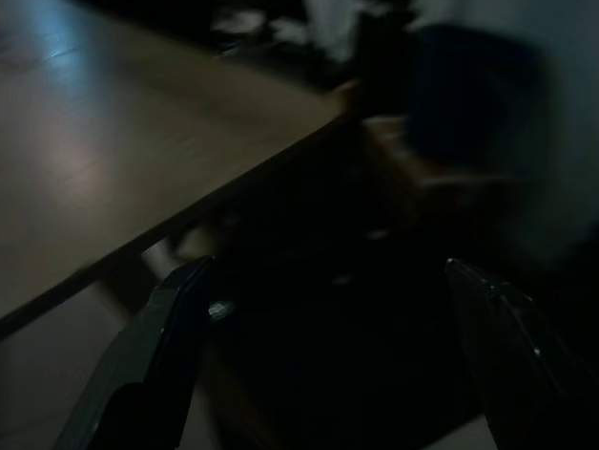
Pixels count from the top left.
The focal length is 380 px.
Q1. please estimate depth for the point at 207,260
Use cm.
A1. 10.3 centimetres.

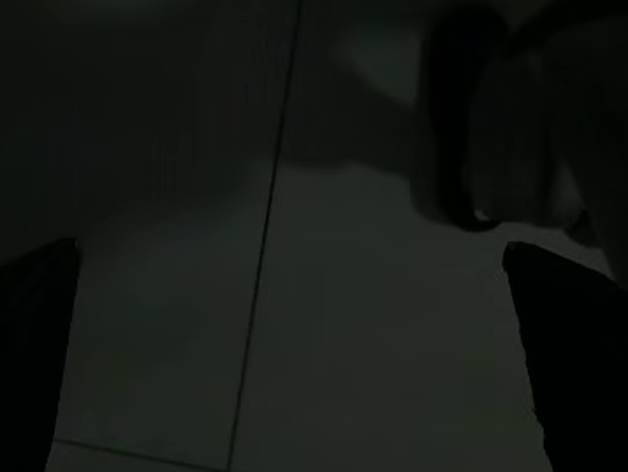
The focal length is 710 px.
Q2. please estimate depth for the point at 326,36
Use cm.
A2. 54.6 centimetres.

